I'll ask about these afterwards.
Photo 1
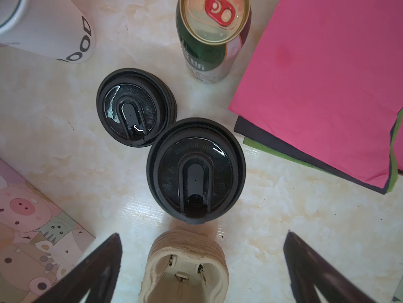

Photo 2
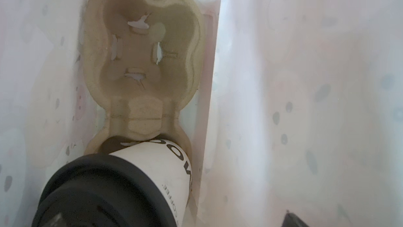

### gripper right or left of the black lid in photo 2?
right

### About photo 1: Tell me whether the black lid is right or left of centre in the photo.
left

